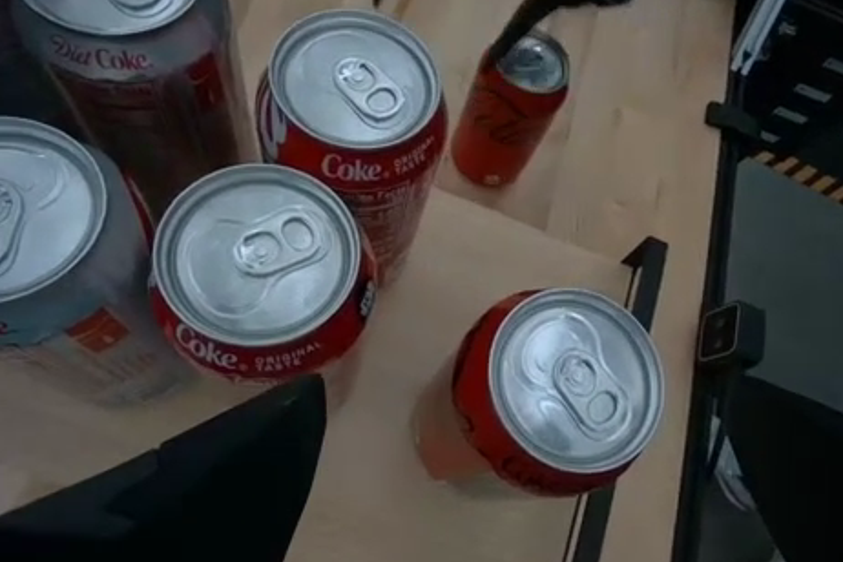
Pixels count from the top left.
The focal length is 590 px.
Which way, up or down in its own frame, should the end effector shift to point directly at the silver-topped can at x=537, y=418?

down

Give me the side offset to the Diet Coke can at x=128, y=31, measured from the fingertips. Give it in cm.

11.5 cm left

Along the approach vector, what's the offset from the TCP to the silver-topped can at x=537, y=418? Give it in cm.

roughly 4.7 cm

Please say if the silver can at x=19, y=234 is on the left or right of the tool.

left

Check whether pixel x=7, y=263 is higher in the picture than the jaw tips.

yes

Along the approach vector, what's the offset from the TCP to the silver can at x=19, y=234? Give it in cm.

roughly 5.0 cm

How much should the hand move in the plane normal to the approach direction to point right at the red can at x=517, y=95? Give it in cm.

1.5 cm right and 5.1 cm up

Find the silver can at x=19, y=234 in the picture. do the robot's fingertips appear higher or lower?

lower

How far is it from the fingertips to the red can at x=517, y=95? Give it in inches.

roughly 13.0 in

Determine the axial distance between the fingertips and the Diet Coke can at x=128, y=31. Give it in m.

roughly 0.095 m

